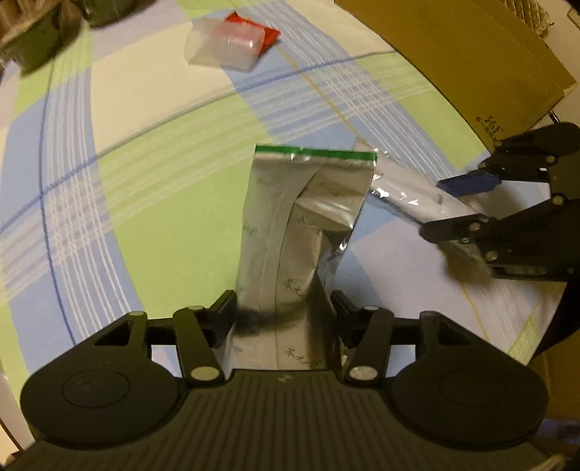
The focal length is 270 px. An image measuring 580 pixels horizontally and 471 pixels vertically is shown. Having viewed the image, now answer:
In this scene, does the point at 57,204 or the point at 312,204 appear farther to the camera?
the point at 57,204

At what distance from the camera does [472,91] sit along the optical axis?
20.7 cm

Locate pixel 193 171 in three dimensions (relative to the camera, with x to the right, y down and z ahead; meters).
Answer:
(-0.068, -0.044, 0.190)

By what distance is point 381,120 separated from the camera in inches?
8.76

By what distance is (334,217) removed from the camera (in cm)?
11.6

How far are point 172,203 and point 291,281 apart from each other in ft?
0.372

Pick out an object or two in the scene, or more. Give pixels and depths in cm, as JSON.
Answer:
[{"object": "crumpled silver foil pouch", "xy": [304, 224], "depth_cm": 11.7}]

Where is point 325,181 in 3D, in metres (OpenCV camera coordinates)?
(0.017, -0.021, 0.113)

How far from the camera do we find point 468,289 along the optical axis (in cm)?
17.8

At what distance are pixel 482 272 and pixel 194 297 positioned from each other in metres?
0.226

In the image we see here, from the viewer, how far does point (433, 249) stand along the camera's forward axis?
0.612ft

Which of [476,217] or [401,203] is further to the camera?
[401,203]

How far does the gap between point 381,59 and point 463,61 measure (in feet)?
0.325

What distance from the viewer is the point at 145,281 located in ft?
0.532

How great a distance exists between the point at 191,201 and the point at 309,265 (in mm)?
106

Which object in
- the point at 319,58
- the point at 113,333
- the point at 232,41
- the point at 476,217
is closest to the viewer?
the point at 113,333

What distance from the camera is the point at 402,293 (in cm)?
17.4

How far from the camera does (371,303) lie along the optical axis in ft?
0.561
